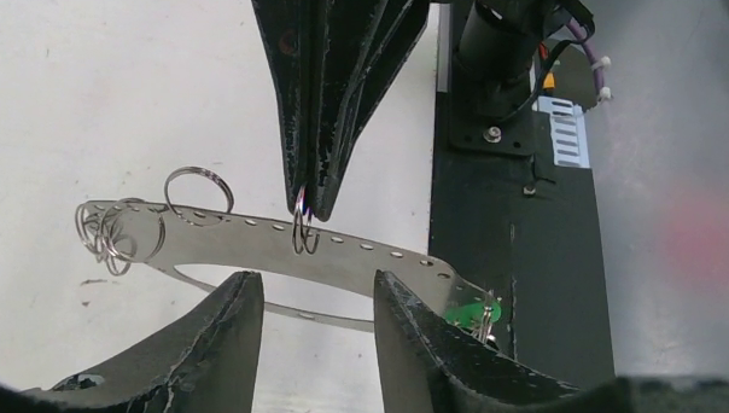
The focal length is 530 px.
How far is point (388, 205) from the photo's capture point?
1.320ft

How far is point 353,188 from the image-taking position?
406 millimetres

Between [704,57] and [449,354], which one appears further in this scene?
[704,57]

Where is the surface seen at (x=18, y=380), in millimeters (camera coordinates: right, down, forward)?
(-220, 111, 312)

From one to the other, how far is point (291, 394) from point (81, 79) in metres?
0.318

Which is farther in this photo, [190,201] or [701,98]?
[701,98]

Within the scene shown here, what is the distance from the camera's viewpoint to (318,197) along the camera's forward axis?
0.517 feet

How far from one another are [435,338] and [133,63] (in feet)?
1.435

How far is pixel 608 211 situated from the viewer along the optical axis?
42.3 centimetres

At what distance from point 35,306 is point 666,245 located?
460 millimetres

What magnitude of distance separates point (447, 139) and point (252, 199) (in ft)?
0.541

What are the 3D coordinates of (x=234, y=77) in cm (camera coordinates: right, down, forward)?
(-11.3, -11.1, 44.8)

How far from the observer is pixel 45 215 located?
0.368 m

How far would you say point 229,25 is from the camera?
18.80 inches

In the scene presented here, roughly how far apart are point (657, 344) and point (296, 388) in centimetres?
25.0

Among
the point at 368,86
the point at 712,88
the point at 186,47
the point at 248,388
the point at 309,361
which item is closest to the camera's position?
the point at 248,388

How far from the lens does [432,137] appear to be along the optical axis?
436 mm

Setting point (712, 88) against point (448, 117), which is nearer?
point (448, 117)

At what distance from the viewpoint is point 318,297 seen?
0.361m

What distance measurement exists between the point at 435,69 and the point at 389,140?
90 mm

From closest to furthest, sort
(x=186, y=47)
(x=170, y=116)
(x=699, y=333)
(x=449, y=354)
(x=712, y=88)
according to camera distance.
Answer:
(x=449, y=354) → (x=699, y=333) → (x=170, y=116) → (x=186, y=47) → (x=712, y=88)

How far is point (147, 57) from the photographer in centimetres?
45.0

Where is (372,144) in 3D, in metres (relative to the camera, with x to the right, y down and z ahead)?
(0.005, -0.050, 0.427)
